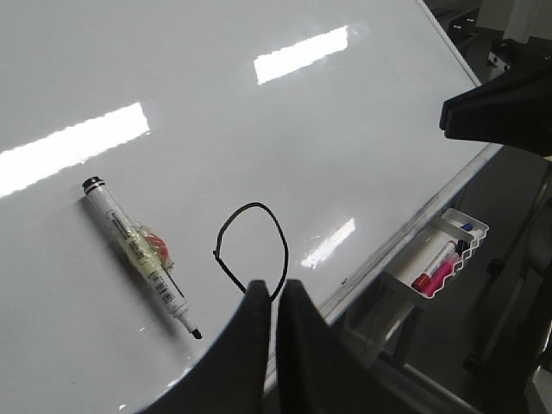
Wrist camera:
<question>Quick one: depth of pixel (308, 317)? Roughly is fine.</question>
<answer>9 cm</answer>
<question>Pixel (450, 357) vs pixel (312, 218), which is nearer the lens?</question>
<answer>Pixel (312, 218)</answer>
<question>is pixel (134, 205) nearer to camera compared to pixel (429, 380)</question>
<answer>Yes</answer>
<question>please estimate depth for pixel (194, 165)
Roughly is fine.</question>
<answer>37 cm</answer>
<question>Find the distance between pixel (69, 18) and the camera. Roughly is fine.</question>
<answer>36 cm</answer>
<question>I need the actual distance from pixel (429, 380) to pixel (134, 205), not the on-screen one. Roughly is fine.</question>
<answer>124 cm</answer>
